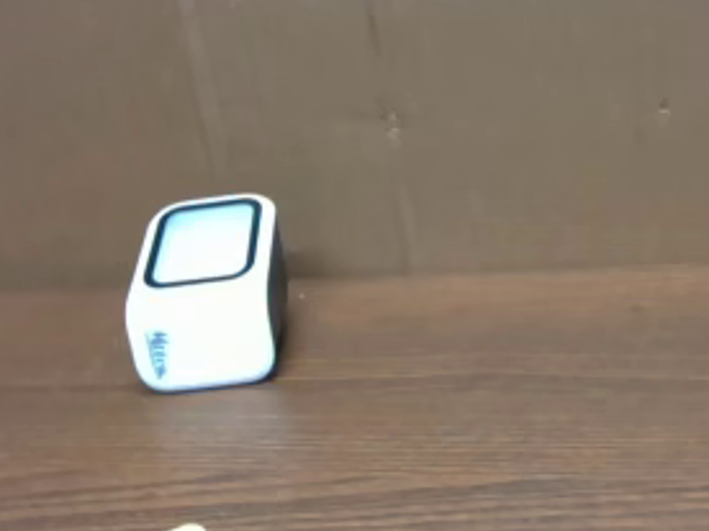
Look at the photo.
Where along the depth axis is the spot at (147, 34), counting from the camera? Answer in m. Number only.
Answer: 0.643
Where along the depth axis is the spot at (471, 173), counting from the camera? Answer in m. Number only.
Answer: 0.609
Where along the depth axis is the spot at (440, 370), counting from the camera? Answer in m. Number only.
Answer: 0.507
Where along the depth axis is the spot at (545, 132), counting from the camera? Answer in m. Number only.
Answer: 0.582
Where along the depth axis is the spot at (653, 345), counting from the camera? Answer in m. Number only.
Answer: 0.493
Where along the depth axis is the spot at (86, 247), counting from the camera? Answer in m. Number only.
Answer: 0.735
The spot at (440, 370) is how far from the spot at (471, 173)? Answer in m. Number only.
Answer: 0.170
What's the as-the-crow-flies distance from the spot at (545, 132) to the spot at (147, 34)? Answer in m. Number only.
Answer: 0.303
